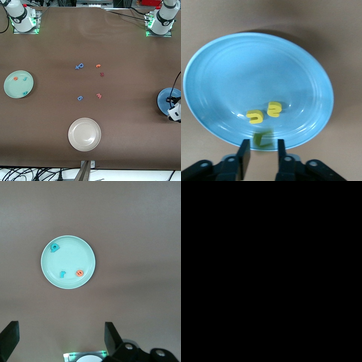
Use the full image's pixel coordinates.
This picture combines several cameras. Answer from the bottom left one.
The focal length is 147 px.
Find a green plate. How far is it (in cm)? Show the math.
Pixel: (68, 262)
Opposite edges: (40, 262), (95, 262)
Span in the image = 95 − 40 = 55 px
Actual span ≈ 20.1 cm
Distance from the camera = focal length × actual span / span in the image = 147 × 20.1 / 55 = 53.7 cm
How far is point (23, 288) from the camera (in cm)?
59.0
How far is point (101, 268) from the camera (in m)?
0.56
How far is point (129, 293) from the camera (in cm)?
58.5
